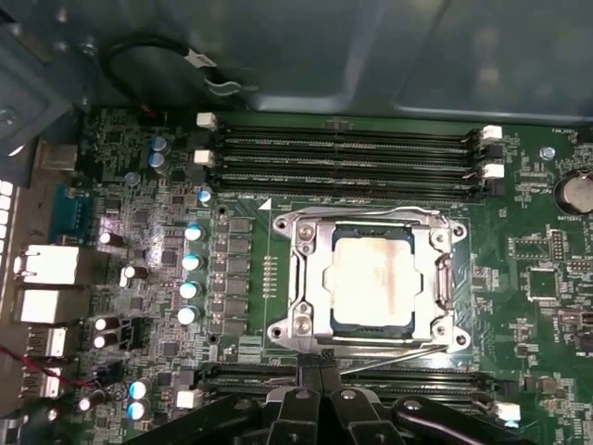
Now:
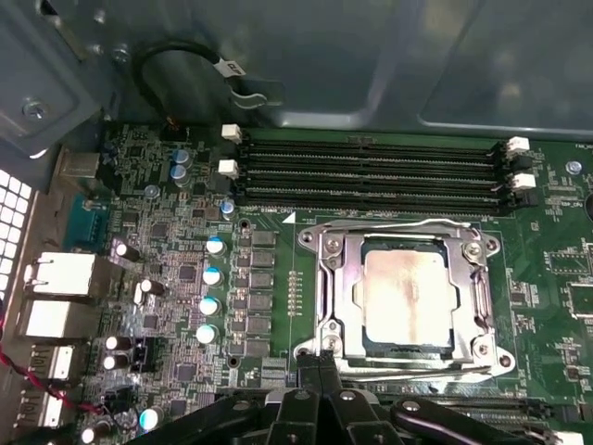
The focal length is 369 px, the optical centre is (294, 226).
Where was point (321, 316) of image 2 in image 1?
[294, 298]
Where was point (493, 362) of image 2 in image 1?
[450, 341]
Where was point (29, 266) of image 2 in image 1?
[17, 258]
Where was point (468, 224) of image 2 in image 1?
[437, 212]
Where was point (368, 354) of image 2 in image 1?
[335, 334]
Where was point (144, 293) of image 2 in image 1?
[128, 278]
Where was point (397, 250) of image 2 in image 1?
[367, 237]
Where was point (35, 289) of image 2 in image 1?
[25, 280]
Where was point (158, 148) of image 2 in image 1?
[137, 133]
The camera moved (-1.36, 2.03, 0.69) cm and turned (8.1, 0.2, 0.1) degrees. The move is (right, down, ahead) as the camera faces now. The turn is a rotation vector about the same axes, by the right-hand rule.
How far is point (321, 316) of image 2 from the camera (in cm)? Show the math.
Same point in image 1: (294, 298)
Lens distortion: small
Without the rotation = (294, 298) rotated by (-8.1, -0.2, -0.1) degrees = (293, 354)
Shift in y = 354 - 316 = 38 px
Pixels from centre = 354 - 226 = 128 px
Depth = (focal length * move down - pixels from centre * move ahead) / shift = (369 * 2.03 - 128 * 0.69) / 38 = (749.07 - 88.32) / 38 = 660.75 / 38 = 17.4 cm
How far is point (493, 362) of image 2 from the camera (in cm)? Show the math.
Same point in image 1: (450, 341)
Lens distortion: small
Without the rotation = (450, 341) rotated by (-8.1, -0.2, -0.1) degrees = (458, 401)
Shift in y = 401 - 362 = 39 px
Pixels from centre = 401 - 226 = 175 px
Depth = (focal length * move down - pixels from centre * move ahead) / shift = (369 * 2.03 - 175 * 0.69) / 39 = (749.07 - 120.75) / 39 = 628.32 / 39 = 16.1 cm
